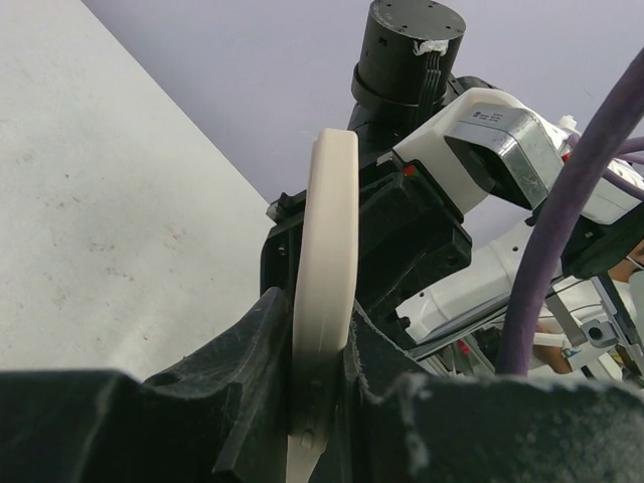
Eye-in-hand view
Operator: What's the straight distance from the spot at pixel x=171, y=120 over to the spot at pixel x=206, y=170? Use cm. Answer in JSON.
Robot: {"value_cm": 9.5}
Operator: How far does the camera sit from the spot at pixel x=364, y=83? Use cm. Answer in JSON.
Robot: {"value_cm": 26.7}
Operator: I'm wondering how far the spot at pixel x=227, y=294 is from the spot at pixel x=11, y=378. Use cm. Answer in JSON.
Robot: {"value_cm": 51.9}
